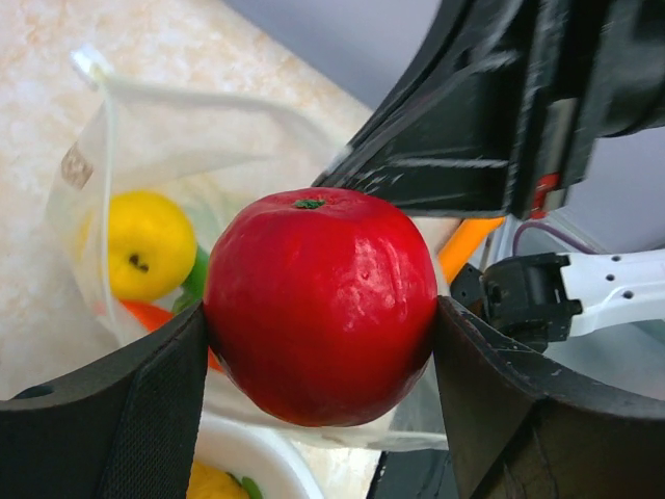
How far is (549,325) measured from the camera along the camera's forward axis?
0.400 metres

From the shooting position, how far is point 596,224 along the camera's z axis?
0.719 metres

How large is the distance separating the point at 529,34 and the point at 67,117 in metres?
0.442

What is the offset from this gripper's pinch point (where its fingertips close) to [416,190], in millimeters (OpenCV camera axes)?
(38, -44, 41)

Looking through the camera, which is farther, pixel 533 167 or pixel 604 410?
pixel 533 167

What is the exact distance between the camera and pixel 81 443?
6.5 cm

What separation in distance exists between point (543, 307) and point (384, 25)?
1.448 ft

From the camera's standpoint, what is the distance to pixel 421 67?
0.590 feet

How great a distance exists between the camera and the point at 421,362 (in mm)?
134

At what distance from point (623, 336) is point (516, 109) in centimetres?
63.6

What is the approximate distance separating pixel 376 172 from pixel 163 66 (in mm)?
441

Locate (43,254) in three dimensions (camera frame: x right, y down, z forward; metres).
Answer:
(-0.246, 0.004, 0.374)

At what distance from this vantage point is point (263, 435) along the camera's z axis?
24.6 centimetres

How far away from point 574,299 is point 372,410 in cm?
32.9

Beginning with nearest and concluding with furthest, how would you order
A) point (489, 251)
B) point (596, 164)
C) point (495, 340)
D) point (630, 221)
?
point (495, 340) < point (489, 251) < point (596, 164) < point (630, 221)

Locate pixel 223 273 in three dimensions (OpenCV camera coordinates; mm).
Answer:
(-31, 7, 127)

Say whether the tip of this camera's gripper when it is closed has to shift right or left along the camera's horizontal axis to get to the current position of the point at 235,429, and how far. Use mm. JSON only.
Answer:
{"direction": "left", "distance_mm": 51}

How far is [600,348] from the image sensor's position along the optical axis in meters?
0.625

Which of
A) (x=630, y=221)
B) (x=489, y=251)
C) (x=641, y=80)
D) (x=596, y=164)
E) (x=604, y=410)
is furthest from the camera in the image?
(x=630, y=221)

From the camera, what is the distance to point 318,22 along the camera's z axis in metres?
0.656

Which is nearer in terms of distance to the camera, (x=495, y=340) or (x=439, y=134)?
(x=495, y=340)

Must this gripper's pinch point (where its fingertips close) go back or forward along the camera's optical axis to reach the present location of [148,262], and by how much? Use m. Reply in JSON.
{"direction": "forward", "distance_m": 0.137}

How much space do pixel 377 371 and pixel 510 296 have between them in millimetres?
329

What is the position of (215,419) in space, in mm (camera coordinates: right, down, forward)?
(-66, 95, 250)

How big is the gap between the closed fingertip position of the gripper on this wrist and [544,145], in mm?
101

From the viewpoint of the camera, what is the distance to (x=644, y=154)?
611mm

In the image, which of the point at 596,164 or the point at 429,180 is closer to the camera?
the point at 429,180
